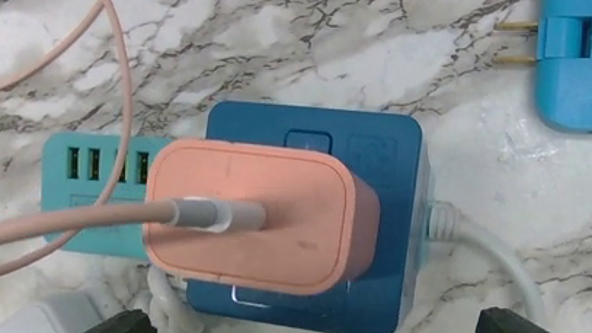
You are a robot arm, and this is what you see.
Suppose the image is mirrored so that its top and bottom trade places. Is the teal power strip then on the right or left side?
left
A hand reaching in from which edge of the photo is more likely to knock the teal power strip, right or left?
left
